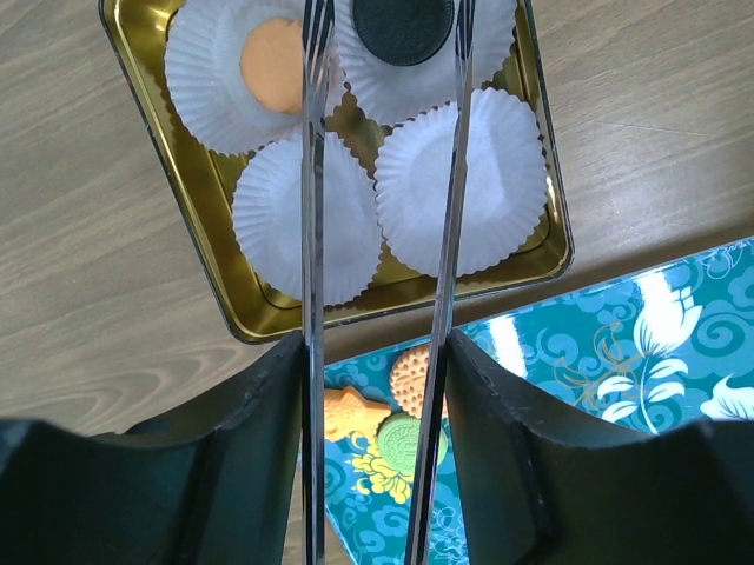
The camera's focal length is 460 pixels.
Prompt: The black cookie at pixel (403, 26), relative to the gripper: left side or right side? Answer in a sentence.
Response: The black cookie at pixel (403, 26) is positioned to the gripper's right.

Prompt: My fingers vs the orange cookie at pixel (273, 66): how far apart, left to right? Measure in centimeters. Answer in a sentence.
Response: The lateral offset of the orange cookie at pixel (273, 66) from the gripper fingertips is 4.9cm left.

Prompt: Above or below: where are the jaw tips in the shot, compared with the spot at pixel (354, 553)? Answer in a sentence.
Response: In the shot, the jaw tips are above the spot at pixel (354, 553).

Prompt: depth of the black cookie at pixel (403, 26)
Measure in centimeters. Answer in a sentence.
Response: The camera depth at the black cookie at pixel (403, 26) is 20.6cm.

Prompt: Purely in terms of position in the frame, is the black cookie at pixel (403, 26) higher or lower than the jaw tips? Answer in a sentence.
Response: The black cookie at pixel (403, 26) is higher in the frame.

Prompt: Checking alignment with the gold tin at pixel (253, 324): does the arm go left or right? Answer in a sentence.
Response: Relative to my fingers, the gold tin at pixel (253, 324) is on my left.

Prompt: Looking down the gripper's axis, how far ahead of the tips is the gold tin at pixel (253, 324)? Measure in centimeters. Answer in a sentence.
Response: The gripper's remaining advance to be level with the gold tin at pixel (253, 324) is 5.4cm.

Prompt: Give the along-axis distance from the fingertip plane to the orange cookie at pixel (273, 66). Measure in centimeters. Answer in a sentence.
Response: Along where the gripper points, the separation between its tips and the orange cookie at pixel (273, 66) is 13.8cm.

